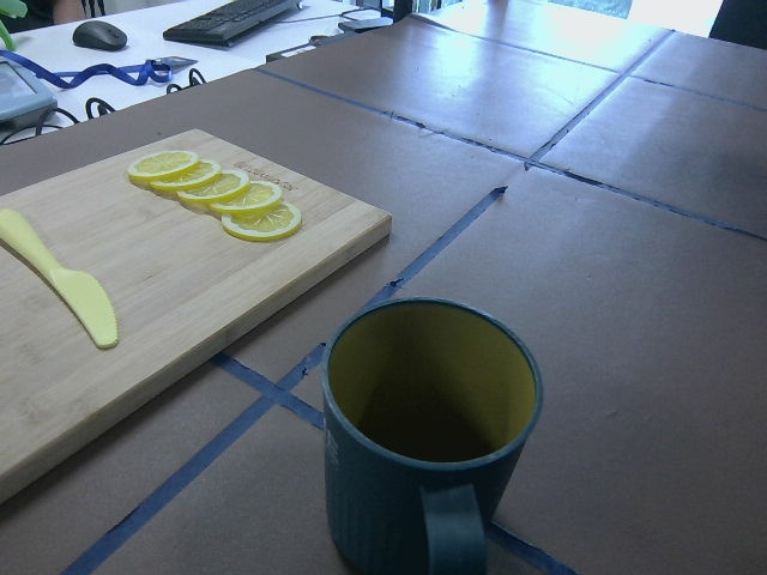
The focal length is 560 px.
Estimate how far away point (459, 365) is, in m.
0.25
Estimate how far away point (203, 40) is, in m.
1.15
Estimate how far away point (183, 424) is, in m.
0.29
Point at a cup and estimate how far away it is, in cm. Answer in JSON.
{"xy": [433, 389], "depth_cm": 26.3}
